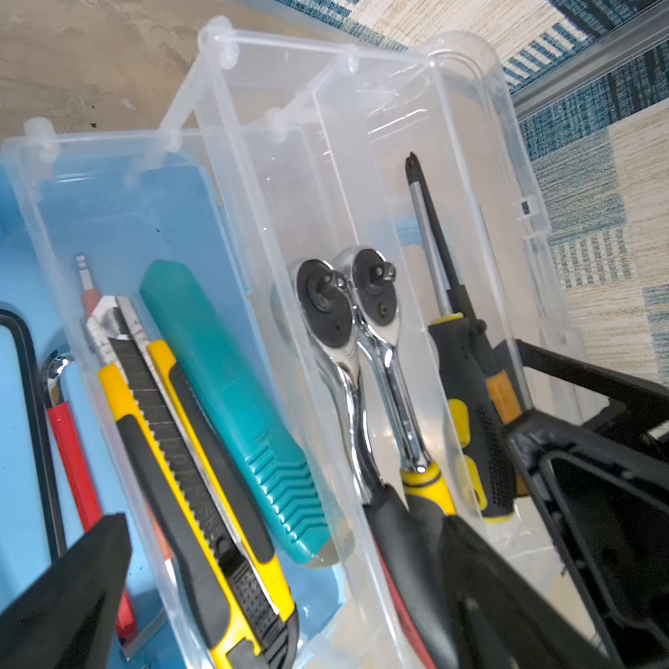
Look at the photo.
Query: Horizontally, relative to the black hex key at <22, 358>, is the yellow utility knife at <183, 464> left or right in the picture?
(A) right
(B) left
Result: (A) right
Query: In image coordinates, must the yellow utility knife at <183, 464> move up or down to reach the black hex key at <22, 358>?
(A) down
(B) up
Result: (B) up
